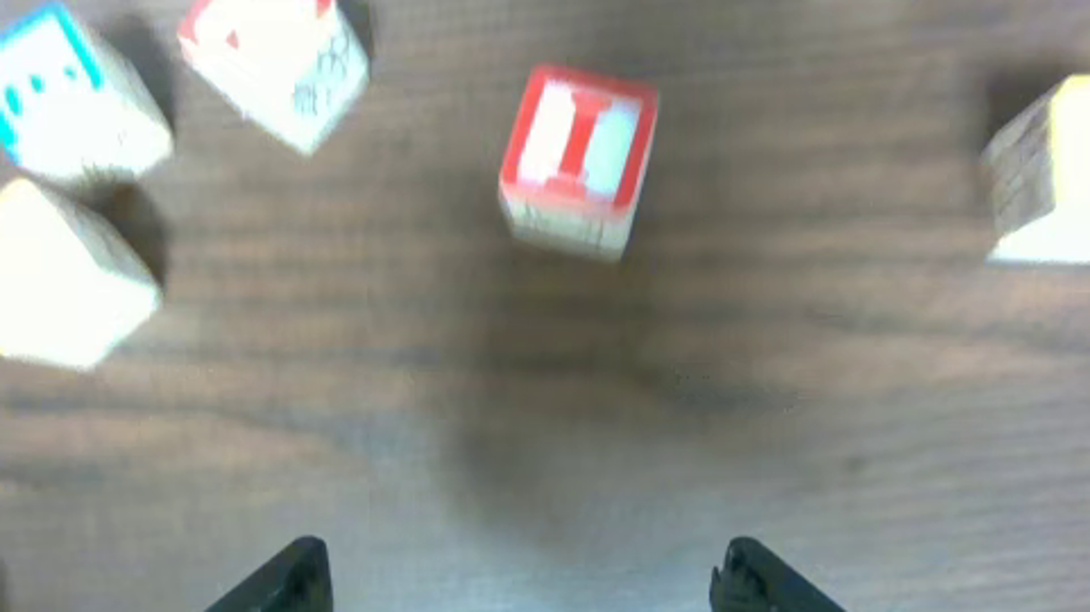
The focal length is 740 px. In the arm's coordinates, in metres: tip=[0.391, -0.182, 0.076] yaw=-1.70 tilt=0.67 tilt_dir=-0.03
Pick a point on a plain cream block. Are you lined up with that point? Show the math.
Plain cream block: pixel (44, 270)
Spot straight below the gripper: (540, 532)
Offset right in the image ≈ -0.116 m
Offset up in the image ≈ 0.060 m
Image right, in the arm's axes = (cos(yaw), sin(yaw)) = (cos(-1.70), sin(-1.70)) = (-0.129, -0.992)
Image up, in the arm's axes = (-sin(yaw), cos(yaw)) = (0.992, -0.129)
Move = offset right × image right + offset up × image up = -0.116 × (-0.129, -0.992) + 0.060 × (0.992, -0.129) = (0.074, 0.107) m
New position = tip + move = (0.391, -0.182) + (0.074, 0.107) = (0.465, -0.075) m
Distance to move = √(0.074² + 0.107²) = 0.130 m
Lined up (within 0.02 m)? 0.130 ≥ 0.02, so no
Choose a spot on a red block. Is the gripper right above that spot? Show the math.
Red block: pixel (270, 44)
Spot straight below the gripper: (540, 532)
Offset right in the image ≈ -0.063 m
Offset up in the image ≈ 0.116 m
Image right, in the arm's axes = (cos(yaw), sin(yaw)) = (cos(-1.70), sin(-1.70)) = (-0.129, -0.992)
Image up, in the arm's axes = (-sin(yaw), cos(yaw)) = (0.992, -0.129)
Move = offset right × image right + offset up × image up = -0.063 × (-0.129, -0.992) + 0.116 × (0.992, -0.129) = (0.123, 0.048) m
New position = tip + move = (0.391, -0.182) + (0.123, 0.048) = (0.514, -0.134) m
Distance to move = √(0.123² + 0.048²) = 0.132 m
Lined up (within 0.02 m)? 0.132 ≥ 0.02, so no
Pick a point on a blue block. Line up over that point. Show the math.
Blue block: pixel (62, 82)
Spot straight below the gripper: (540, 532)
Offset right in the image ≈ -0.117 m
Offset up in the image ≈ 0.108 m
Image right, in the arm's axes = (cos(yaw), sin(yaw)) = (cos(-1.70), sin(-1.70)) = (-0.129, -0.992)
Image up, in the arm's axes = (-sin(yaw), cos(yaw)) = (0.992, -0.129)
Move = offset right × image right + offset up × image up = -0.117 × (-0.129, -0.992) + 0.108 × (0.992, -0.129) = (0.122, 0.102) m
New position = tip + move = (0.391, -0.182) + (0.122, 0.102) = (0.513, -0.080) m
Distance to move = √(0.122² + 0.102²) = 0.159 m
Lined up already (within 0.02 m)? 0.159 ≥ 0.02, so no
